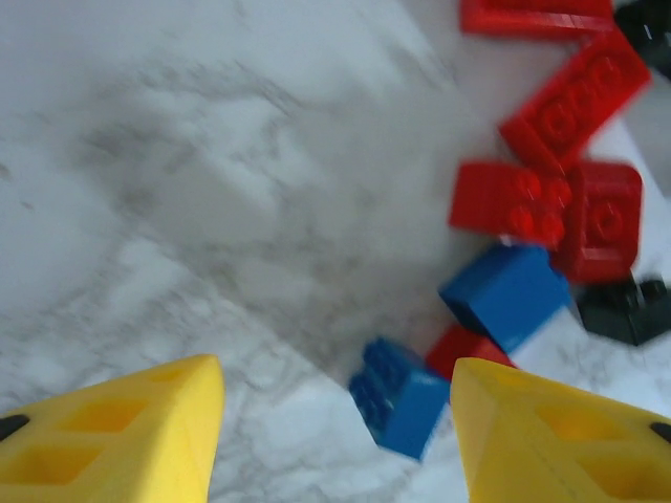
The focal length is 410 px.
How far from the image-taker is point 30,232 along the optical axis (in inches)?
6.65

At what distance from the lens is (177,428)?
0.071m

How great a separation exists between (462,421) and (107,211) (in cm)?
16.0

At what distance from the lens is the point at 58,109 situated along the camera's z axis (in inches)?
6.62

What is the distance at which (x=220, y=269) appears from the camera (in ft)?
0.598

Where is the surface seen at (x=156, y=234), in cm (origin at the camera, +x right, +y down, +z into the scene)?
(-7.7, -0.7, 17.7)

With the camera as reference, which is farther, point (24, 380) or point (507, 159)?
point (507, 159)

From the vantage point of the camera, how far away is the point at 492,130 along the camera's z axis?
20.0cm

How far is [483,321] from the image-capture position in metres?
0.170

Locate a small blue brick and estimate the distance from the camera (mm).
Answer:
(398,396), 151 mm

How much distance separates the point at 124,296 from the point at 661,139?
0.913ft

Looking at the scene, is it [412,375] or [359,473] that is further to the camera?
[359,473]

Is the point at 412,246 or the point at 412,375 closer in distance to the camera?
the point at 412,375

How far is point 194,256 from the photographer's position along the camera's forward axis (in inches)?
7.09

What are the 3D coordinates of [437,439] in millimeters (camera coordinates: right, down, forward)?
(52, 95, 203)

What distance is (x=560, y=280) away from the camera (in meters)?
0.177

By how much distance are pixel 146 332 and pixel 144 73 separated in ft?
0.365

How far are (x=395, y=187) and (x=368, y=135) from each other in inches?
1.06
